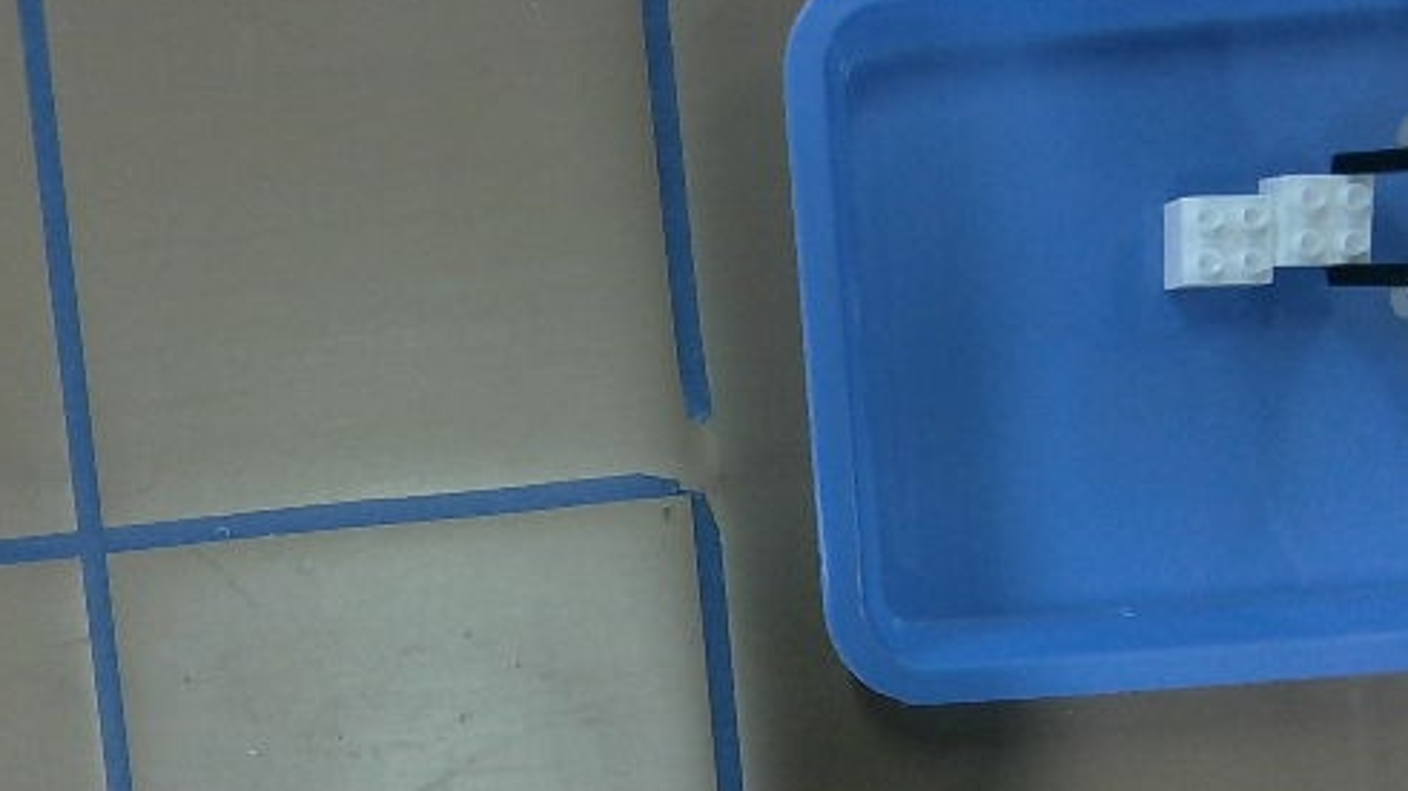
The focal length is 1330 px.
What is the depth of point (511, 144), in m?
0.508
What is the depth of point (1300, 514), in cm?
49.9
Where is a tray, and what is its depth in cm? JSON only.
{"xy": [1102, 482], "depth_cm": 50.2}
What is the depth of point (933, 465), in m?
0.504
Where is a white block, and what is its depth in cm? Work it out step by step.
Position in the image: (1217, 236)
Edge pixels: (1220, 196), (1220, 285)
Size in the image = 285 - 196 = 89 px
Physical size ≈ 3.2 cm
Distance from the camera = focal length × physical size / size in the image = 1330 × 3.2 / 89 = 47.8 cm
